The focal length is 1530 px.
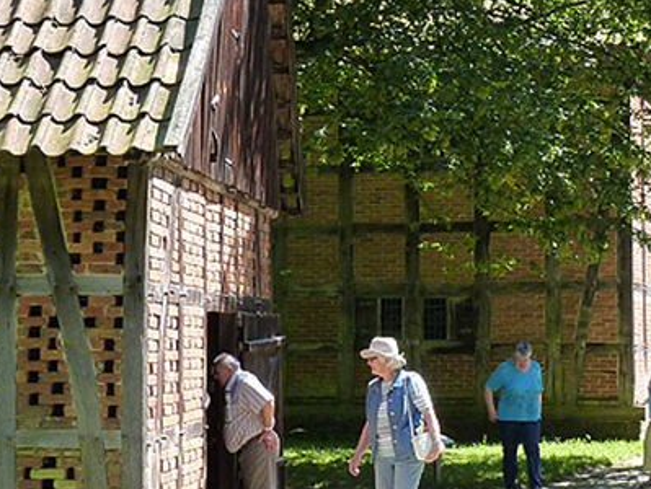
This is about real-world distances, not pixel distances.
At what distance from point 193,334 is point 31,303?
5.35 feet

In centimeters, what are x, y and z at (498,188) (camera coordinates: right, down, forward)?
(206, -67, 1810)

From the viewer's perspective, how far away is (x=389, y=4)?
17533mm

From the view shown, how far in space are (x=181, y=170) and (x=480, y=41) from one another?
7.07 meters

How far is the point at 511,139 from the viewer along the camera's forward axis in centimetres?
1645

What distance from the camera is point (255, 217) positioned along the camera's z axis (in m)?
14.5

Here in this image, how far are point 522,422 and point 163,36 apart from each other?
26.2 feet

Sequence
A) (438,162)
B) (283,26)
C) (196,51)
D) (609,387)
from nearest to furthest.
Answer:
(196,51), (283,26), (438,162), (609,387)

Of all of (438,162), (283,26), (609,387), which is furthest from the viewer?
(609,387)

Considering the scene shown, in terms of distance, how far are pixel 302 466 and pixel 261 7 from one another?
797 centimetres

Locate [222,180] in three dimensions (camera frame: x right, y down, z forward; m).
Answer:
(-0.81, -0.51, 12.24)

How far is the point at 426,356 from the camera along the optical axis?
24.0 metres

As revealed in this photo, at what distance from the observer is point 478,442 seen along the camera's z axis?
75.7 feet

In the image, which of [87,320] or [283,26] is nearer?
[87,320]

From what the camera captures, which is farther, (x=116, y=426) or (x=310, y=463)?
(x=310, y=463)

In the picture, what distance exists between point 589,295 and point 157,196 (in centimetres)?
1372

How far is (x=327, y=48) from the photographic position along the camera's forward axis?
58.1 feet

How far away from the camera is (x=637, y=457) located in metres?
20.4

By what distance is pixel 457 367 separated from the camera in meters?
23.9

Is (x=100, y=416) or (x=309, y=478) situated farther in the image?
(x=309, y=478)

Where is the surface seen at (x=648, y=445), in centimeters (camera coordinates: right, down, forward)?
(365, 228, 1708)

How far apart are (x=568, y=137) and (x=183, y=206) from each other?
762 cm

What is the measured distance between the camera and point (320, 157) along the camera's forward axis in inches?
745
